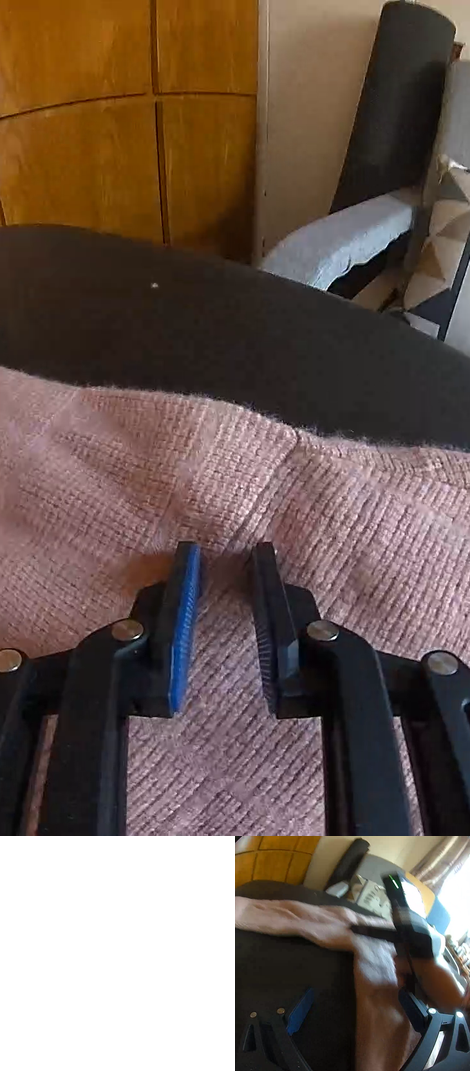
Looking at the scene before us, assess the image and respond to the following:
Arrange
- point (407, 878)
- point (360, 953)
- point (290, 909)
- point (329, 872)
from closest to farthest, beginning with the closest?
point (360, 953) < point (290, 909) < point (407, 878) < point (329, 872)

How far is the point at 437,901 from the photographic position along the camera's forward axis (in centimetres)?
77.2

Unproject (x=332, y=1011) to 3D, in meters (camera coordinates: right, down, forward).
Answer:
(-0.025, 0.071, 0.122)

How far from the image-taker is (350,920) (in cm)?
25.8

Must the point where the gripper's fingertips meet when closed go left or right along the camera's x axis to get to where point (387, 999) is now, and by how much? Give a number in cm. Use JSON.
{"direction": "right", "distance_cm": 4.5}

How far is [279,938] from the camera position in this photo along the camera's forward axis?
0.165 meters

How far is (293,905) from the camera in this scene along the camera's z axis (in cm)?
22.2

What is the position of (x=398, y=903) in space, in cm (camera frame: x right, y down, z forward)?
(5.5, -6.0, 11.5)

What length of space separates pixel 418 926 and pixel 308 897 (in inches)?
12.97

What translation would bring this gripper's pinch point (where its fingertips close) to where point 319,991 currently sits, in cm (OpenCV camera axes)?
(-4.6, 1.1, 0.6)

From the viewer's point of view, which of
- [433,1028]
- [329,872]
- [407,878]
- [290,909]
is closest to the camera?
[433,1028]

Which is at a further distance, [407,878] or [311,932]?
[407,878]

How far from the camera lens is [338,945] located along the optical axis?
19.1 cm

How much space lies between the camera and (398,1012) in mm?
126

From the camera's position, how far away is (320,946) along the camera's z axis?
0.188 meters

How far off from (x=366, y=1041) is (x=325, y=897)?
1.316 feet

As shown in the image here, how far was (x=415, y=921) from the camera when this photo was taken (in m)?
0.101

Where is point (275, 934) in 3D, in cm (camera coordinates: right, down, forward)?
(-13.9, -3.5, 16.3)

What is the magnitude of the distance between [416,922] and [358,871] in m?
0.872

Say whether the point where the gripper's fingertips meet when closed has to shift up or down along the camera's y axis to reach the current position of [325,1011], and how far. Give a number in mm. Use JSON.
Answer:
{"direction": "down", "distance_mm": 31}

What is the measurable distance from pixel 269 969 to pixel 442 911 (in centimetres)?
132.7

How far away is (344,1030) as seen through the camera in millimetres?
109

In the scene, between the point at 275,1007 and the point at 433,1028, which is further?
the point at 275,1007

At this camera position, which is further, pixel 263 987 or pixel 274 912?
pixel 274 912

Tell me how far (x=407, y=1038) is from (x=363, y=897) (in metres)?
0.784

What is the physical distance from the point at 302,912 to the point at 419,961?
242 millimetres

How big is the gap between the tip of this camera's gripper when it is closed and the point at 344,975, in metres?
0.041
